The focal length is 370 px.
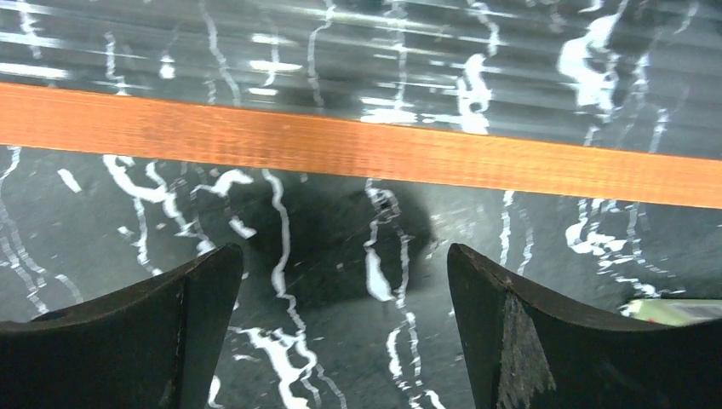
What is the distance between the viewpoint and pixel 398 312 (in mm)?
176

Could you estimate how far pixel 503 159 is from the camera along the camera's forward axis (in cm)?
16.3

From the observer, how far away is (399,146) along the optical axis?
0.157 meters

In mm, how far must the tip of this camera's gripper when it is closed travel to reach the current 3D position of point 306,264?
24

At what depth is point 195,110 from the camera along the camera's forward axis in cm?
14.5

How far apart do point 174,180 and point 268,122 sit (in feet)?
0.149

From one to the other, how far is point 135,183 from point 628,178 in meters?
0.219

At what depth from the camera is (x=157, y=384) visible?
87mm

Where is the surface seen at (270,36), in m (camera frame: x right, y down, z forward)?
(-0.035, -0.067, 0.142)

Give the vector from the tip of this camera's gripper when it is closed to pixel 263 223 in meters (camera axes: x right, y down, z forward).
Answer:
(-0.034, -0.011, 0.009)

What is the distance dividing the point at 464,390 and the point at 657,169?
0.144 meters

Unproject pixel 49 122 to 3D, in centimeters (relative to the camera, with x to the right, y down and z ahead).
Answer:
(-12.0, -3.3, 14.0)

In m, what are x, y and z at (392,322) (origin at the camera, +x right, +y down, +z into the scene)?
(0.015, 0.055, 0.177)

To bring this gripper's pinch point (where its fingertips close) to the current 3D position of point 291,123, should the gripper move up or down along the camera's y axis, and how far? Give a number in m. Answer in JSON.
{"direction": "up", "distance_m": 0.052}

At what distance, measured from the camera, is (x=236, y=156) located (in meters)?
0.151

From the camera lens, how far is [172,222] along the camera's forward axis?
15.4 centimetres

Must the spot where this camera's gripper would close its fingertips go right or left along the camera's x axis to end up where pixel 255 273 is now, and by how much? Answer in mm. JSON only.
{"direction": "left", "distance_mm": 39}

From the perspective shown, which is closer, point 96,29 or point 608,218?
point 96,29

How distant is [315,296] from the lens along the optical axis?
0.555 ft

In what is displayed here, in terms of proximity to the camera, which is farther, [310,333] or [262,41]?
[310,333]

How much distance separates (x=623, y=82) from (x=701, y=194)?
0.072 meters

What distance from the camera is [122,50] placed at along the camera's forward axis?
0.137 m

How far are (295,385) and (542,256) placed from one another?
0.444 feet

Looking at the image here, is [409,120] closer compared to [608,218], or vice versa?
[409,120]

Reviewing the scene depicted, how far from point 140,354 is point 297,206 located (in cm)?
8.7
